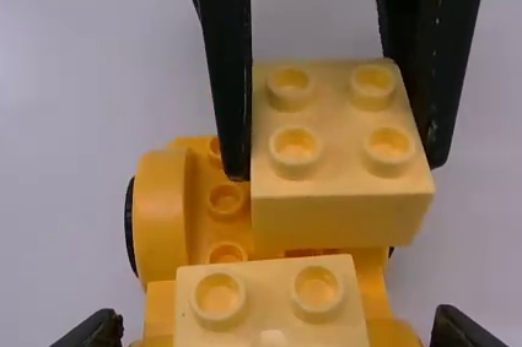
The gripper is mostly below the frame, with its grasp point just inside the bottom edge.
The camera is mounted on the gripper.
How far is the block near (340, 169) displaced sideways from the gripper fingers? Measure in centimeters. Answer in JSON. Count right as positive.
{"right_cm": 1}
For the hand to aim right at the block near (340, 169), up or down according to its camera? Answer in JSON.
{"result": "up"}
